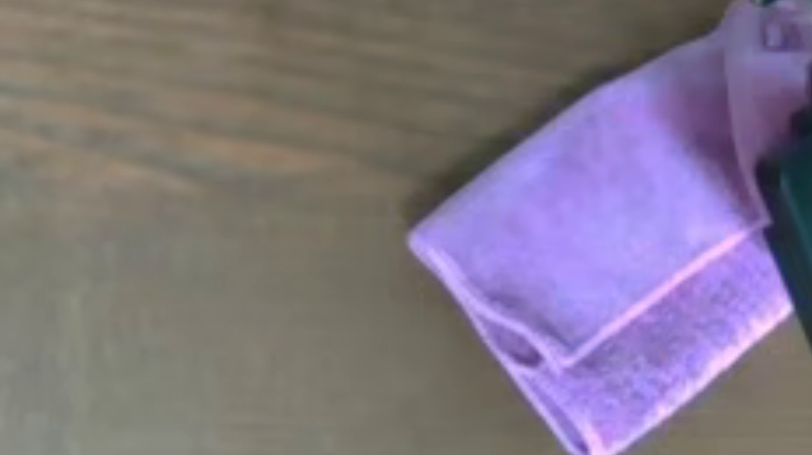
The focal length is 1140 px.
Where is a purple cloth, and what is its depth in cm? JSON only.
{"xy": [600, 257], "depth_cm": 38.7}
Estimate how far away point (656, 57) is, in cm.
46.2
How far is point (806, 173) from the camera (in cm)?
28.0
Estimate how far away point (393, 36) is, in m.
0.43
